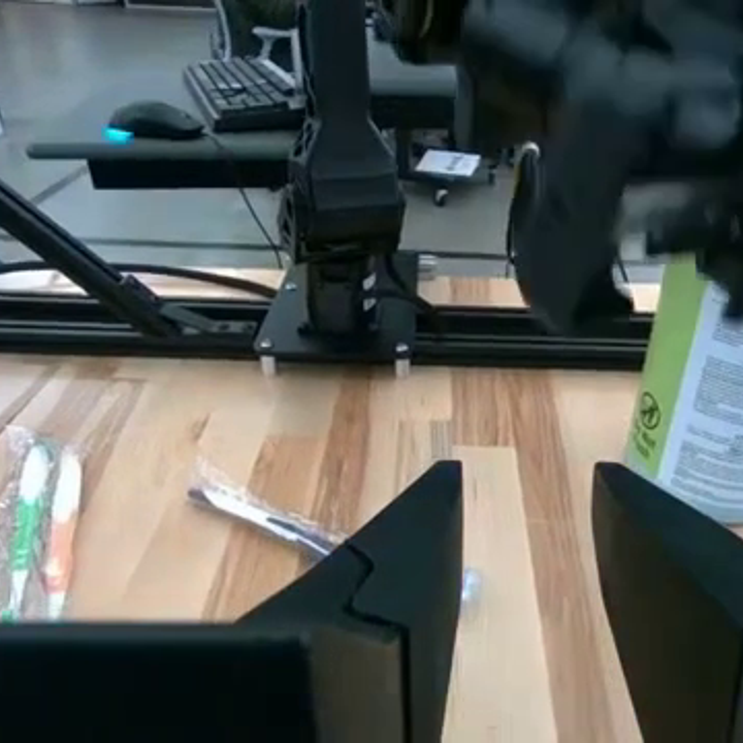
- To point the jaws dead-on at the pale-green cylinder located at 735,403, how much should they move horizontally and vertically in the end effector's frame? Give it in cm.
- 14 centimeters to the right; 9 centimeters down.
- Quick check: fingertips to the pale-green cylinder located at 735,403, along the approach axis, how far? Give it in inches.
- Approx. 10 inches.
